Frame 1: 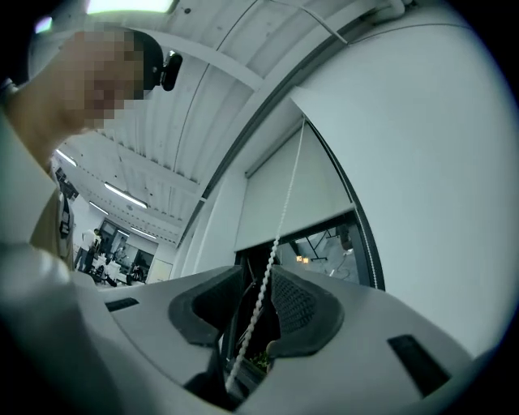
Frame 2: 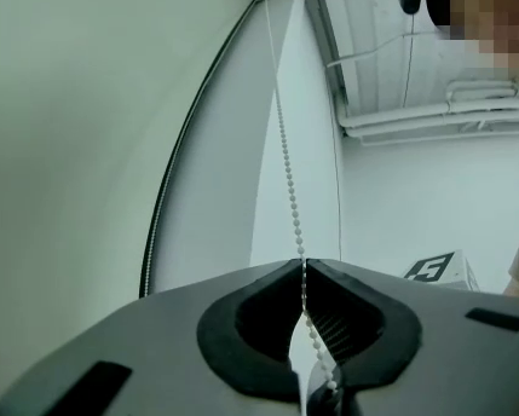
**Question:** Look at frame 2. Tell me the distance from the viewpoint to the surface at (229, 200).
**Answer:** Roughly 27.8 cm

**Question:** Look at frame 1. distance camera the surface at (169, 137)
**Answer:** Roughly 126.8 cm

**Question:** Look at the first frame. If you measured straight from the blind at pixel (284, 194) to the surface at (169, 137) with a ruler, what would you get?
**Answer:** Roughly 164.6 cm

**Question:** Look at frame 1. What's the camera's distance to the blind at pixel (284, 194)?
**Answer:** Roughly 64.7 cm

